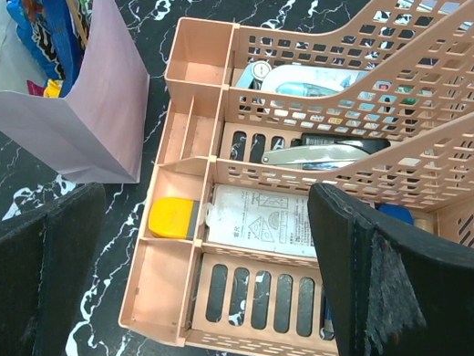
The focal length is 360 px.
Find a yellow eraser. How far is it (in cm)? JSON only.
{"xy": [172, 215], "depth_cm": 36.1}
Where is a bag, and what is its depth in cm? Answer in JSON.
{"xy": [85, 133], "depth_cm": 28.8}
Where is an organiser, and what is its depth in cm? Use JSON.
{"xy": [232, 299], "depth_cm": 37.9}
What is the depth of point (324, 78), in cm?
43.4
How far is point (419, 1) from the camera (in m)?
0.329
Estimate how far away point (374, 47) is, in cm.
39.8
